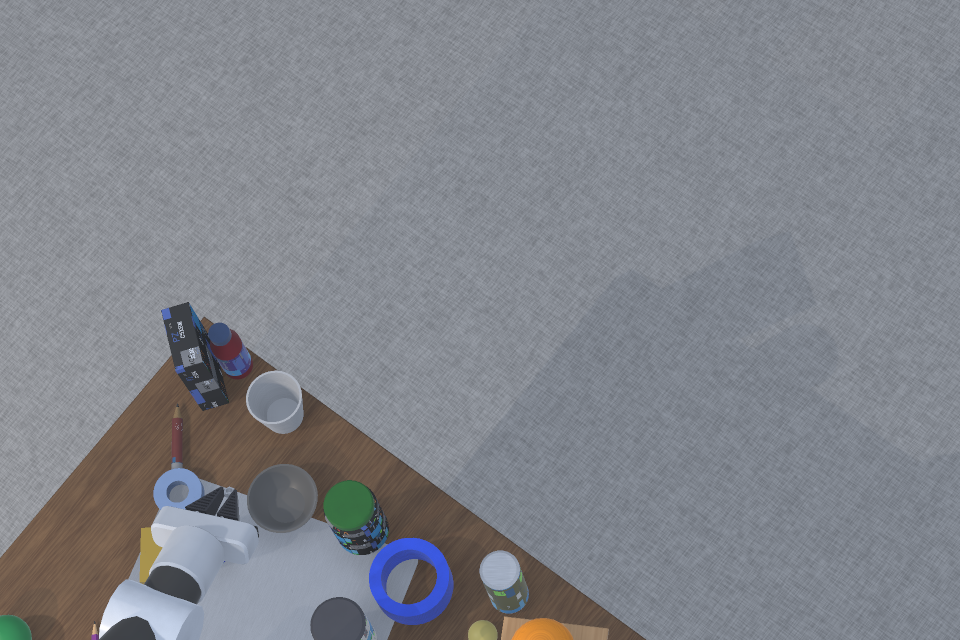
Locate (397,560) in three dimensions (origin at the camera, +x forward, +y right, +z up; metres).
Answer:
(3.299, -0.112, -0.328)

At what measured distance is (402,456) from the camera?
405.0 centimetres

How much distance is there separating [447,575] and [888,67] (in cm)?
144.7

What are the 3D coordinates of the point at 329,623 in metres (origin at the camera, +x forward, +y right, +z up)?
(3.181, -0.198, -0.399)

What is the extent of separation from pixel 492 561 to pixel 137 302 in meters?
1.258

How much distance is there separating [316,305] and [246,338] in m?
0.133

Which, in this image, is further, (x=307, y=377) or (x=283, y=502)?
(x=307, y=377)

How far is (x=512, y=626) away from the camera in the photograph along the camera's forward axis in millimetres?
3024

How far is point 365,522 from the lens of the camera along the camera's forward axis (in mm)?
3212

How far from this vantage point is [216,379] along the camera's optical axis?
3.360 m

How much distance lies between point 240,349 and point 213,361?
48mm

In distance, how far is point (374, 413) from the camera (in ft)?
13.397

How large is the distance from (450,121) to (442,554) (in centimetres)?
120.3

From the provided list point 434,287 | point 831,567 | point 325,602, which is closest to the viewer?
point 325,602

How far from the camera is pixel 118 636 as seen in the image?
9.228ft

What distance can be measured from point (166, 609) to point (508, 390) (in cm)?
130.8

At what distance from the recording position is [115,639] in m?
2.807

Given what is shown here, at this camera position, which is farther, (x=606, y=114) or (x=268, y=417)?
(x=606, y=114)

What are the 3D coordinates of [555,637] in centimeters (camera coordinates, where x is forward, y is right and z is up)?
(294.0, 9.2, -38.6)

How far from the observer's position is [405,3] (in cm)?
435.9

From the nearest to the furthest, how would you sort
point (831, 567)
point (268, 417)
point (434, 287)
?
point (268, 417) < point (831, 567) < point (434, 287)

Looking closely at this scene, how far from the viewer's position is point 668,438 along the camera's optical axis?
13.155 ft
